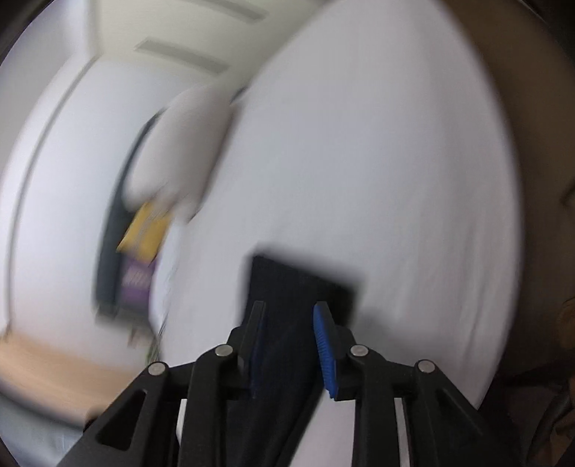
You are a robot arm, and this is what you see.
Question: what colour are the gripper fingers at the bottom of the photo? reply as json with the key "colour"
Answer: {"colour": "black"}

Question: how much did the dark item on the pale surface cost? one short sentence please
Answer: i can't tell its price from the photo.

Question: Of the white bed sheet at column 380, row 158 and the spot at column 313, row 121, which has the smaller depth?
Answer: the white bed sheet at column 380, row 158

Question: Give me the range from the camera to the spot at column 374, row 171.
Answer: about 0.193 metres

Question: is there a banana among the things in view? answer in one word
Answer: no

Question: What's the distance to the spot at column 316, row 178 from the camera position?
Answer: about 0.266 metres

